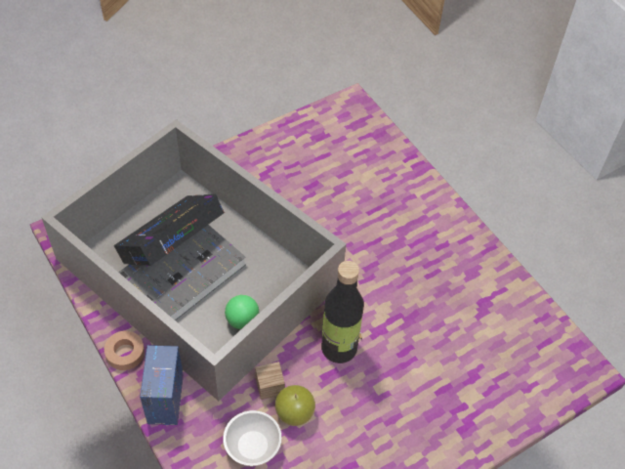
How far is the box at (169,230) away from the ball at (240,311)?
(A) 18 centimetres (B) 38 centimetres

A

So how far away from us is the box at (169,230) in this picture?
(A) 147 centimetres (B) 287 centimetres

A

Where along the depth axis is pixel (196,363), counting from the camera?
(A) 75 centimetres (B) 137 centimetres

B

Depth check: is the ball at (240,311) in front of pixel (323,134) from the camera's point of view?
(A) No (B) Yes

B

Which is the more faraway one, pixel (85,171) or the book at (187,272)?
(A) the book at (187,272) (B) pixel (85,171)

B

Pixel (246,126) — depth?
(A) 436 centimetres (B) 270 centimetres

B

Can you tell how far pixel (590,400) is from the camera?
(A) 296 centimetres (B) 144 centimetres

B

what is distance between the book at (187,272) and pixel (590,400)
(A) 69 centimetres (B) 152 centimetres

A

